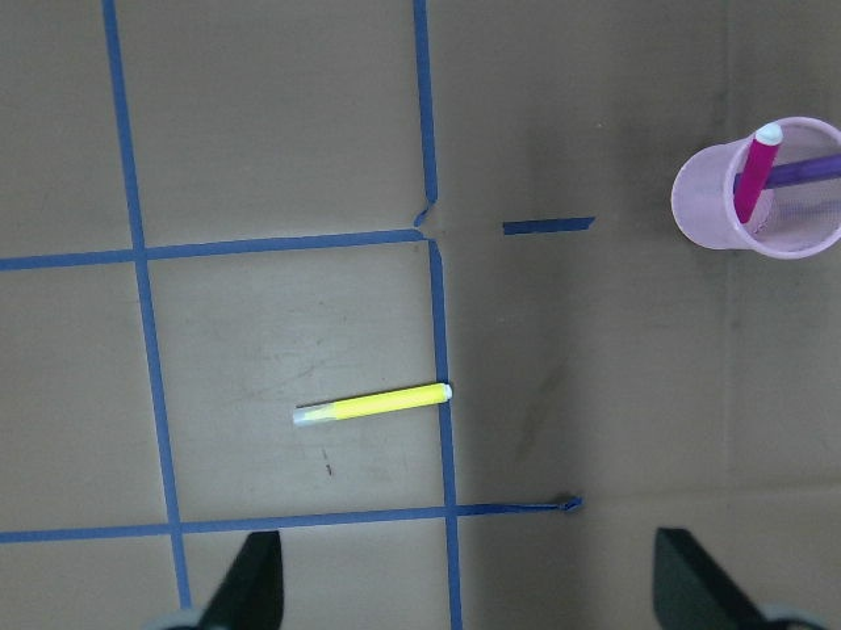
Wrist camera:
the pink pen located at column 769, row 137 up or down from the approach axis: up
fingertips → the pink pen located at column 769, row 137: 33 cm
